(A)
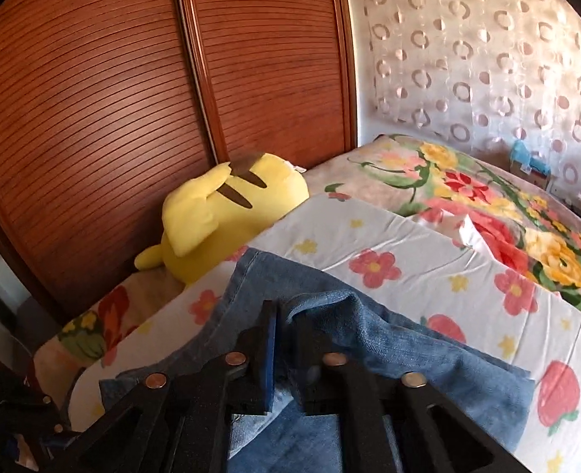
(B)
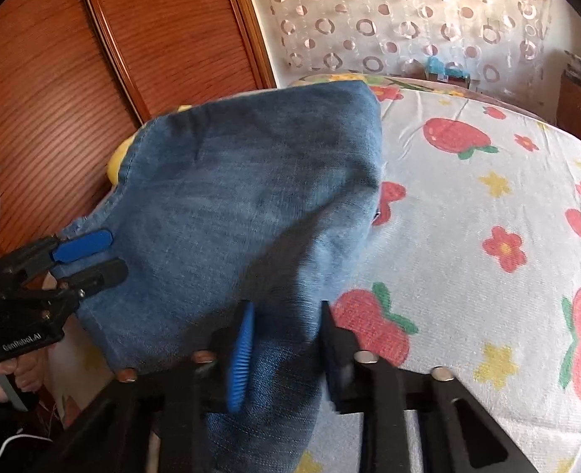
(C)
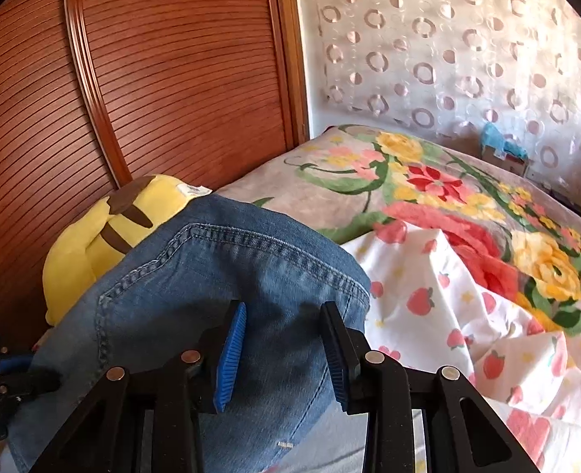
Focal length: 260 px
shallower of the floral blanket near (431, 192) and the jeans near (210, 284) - The jeans
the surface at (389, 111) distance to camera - 143 cm
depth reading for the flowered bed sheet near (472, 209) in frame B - 14 cm
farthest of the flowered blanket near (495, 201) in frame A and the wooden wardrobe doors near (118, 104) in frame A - The flowered blanket
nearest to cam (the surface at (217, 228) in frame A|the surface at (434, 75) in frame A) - The surface at (217, 228) in frame A
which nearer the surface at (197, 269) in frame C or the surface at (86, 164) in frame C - The surface at (197, 269) in frame C
